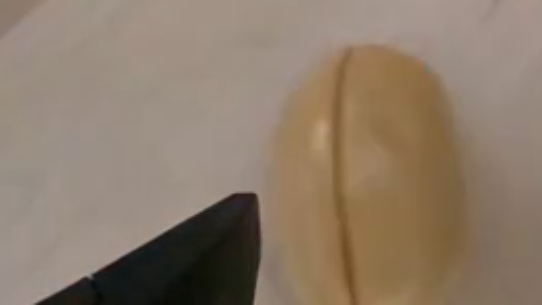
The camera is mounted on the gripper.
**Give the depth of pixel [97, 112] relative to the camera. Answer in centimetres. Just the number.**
14.8

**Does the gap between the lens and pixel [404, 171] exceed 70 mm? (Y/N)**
Y

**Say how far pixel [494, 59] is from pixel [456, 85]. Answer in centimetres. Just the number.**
1.0

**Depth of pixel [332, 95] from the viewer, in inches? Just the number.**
4.7

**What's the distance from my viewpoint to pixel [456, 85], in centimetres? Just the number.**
14.0

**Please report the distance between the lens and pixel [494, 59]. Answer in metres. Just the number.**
0.139

